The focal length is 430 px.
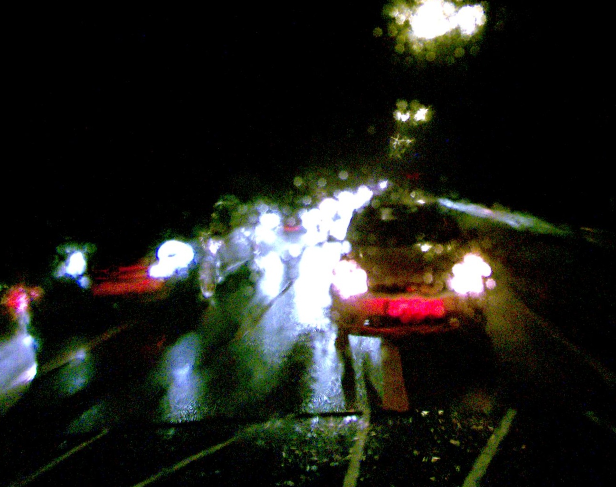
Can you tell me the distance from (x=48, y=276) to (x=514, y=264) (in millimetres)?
7608

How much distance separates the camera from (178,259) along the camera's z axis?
247 inches

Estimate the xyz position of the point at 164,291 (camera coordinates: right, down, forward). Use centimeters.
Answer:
(-186, 61, 612)

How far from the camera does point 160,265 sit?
20.1 ft

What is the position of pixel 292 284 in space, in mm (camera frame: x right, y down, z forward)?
(-270, 736, 8195)

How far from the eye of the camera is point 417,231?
233 inches

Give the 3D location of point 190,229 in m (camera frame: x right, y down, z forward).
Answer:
(-2.41, -0.31, 9.36)

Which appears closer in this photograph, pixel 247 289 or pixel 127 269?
pixel 127 269

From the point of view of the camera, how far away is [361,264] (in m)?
4.68

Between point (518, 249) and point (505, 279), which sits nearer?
point (505, 279)

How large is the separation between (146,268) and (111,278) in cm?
42

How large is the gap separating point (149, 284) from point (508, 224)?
29.5 feet

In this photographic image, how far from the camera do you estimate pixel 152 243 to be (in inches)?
249

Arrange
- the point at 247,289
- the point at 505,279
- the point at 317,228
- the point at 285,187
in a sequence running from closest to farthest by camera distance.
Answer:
the point at 505,279 → the point at 247,289 → the point at 317,228 → the point at 285,187

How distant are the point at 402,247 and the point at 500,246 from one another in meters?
5.81

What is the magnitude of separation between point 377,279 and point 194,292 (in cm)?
318

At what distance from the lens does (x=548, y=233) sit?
8.64m

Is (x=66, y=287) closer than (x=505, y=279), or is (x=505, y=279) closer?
(x=66, y=287)

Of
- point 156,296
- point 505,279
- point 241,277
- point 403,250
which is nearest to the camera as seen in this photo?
point 403,250

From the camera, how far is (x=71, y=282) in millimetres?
6477

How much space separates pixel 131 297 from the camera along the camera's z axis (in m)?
6.01

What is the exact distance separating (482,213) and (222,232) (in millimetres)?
9805

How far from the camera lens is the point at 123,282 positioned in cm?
607
